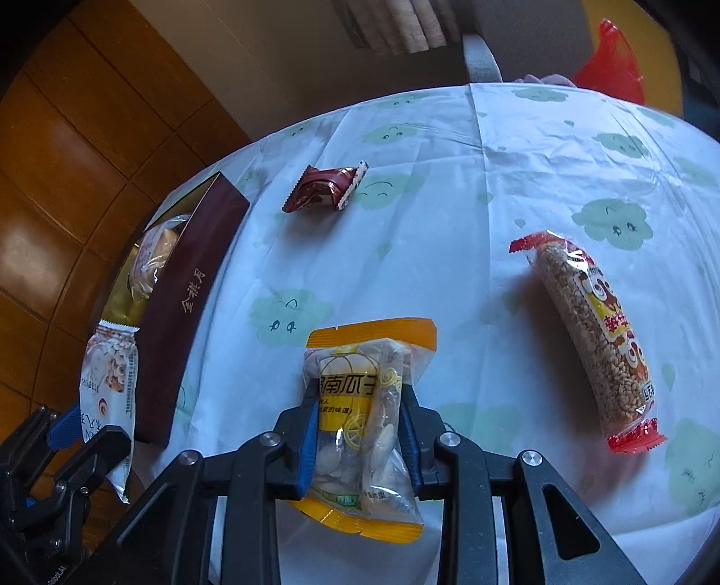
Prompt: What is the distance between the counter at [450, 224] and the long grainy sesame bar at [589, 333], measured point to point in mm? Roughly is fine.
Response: 107 mm.

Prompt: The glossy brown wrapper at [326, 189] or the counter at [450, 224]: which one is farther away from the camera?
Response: The glossy brown wrapper.

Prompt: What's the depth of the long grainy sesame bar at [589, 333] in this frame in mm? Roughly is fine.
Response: 81 mm.

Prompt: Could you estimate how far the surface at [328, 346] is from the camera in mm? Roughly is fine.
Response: 121 mm.

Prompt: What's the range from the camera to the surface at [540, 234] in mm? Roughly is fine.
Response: 107 mm.

